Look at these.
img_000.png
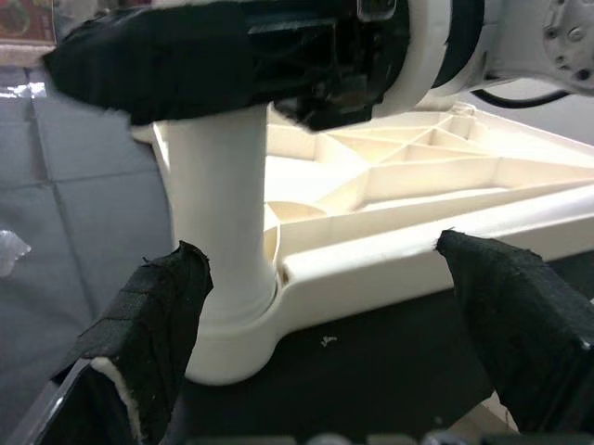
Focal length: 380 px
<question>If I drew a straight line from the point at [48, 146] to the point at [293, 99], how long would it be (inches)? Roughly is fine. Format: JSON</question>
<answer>{"answer_in": 15}</answer>
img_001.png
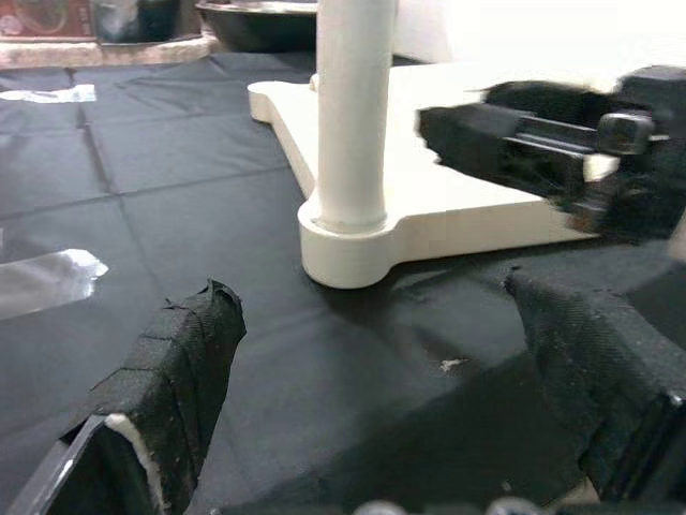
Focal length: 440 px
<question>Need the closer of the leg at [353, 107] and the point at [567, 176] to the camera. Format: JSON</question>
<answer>{"answer": "point at [567, 176]"}</answer>
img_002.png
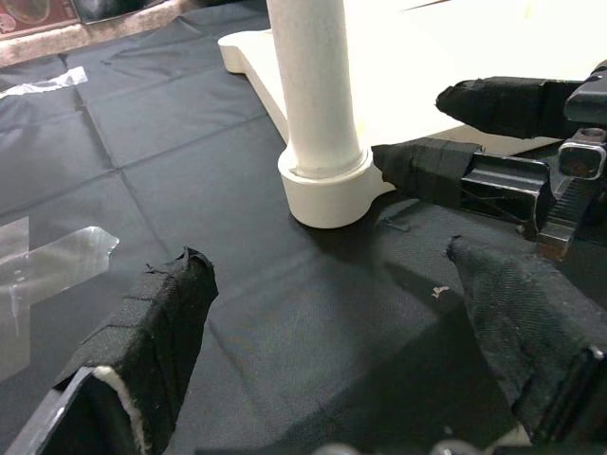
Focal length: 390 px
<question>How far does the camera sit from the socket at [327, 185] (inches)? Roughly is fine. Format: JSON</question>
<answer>{"answer_in": 8}</answer>
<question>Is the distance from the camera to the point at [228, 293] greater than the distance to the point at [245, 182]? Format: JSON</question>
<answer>{"answer": false}</answer>
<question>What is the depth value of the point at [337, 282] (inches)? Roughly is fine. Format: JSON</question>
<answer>{"answer_in": 8}</answer>
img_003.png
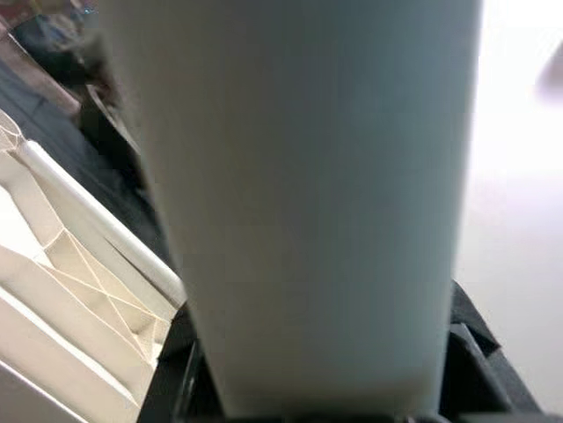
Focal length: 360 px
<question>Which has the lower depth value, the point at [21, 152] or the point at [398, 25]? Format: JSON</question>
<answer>{"answer": "point at [398, 25]"}</answer>
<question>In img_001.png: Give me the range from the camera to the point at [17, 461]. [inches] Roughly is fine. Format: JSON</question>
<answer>{"answer_in": 6}</answer>
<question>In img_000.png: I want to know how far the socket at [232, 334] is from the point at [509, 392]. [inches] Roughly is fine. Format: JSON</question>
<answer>{"answer_in": 4}</answer>
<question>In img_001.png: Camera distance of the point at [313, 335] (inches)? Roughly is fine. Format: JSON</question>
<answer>{"answer_in": 9}</answer>
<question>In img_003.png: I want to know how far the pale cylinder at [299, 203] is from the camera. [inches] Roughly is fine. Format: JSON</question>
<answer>{"answer_in": 2}</answer>
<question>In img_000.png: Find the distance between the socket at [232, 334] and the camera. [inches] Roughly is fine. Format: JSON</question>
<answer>{"answer_in": 6}</answer>
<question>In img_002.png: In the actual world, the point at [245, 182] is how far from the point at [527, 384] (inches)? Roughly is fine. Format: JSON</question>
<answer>{"answer_in": 10}</answer>
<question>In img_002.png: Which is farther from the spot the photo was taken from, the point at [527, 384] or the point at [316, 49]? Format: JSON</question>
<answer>{"answer": "point at [316, 49]"}</answer>
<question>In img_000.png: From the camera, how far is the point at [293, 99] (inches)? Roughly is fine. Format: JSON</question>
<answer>{"answer_in": 5}</answer>
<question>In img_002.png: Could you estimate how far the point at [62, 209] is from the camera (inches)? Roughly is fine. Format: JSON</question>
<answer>{"answer_in": 12}</answer>
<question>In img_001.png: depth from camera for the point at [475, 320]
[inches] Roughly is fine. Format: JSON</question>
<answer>{"answer_in": 9}</answer>
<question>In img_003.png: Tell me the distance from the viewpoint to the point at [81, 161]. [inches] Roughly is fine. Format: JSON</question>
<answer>{"answer_in": 31}</answer>
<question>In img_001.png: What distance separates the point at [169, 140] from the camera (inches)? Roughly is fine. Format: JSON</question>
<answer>{"answer_in": 18}</answer>
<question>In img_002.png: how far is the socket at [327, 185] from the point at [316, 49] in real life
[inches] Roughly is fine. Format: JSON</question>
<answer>{"answer_in": 3}</answer>
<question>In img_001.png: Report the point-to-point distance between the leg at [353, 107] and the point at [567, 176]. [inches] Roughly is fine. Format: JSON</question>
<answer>{"answer_in": 4}</answer>
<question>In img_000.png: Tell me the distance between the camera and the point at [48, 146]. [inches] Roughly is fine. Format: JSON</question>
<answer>{"answer_in": 16}</answer>
